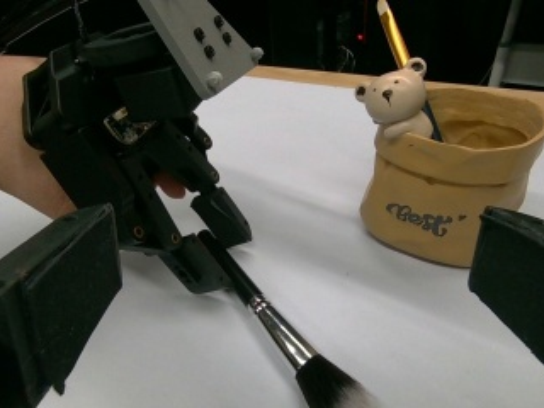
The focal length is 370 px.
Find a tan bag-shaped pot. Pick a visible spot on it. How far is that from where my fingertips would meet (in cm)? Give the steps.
Where the fingertips would meet: at (290, 225), depth: about 11.2 cm
Tan bag-shaped pot: at (437, 181), depth: about 17.5 cm
Ahead = object depth - fingertip depth = 17.5 - 11.2 = 6.3 cm
Right of the fingertips: about 7.5 cm
Down from the fingertips: about -1.7 cm
Distance = sqrt(ahead^2 + right^2 + down^2) = sqrt(6.3^2 + 7.5^2 + (-1.7)^2) = 9.9 cm
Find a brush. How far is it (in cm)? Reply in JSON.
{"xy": [332, 390], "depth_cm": 14.7}
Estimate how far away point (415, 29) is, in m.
1.57
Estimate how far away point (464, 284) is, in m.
0.20
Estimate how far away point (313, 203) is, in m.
0.27
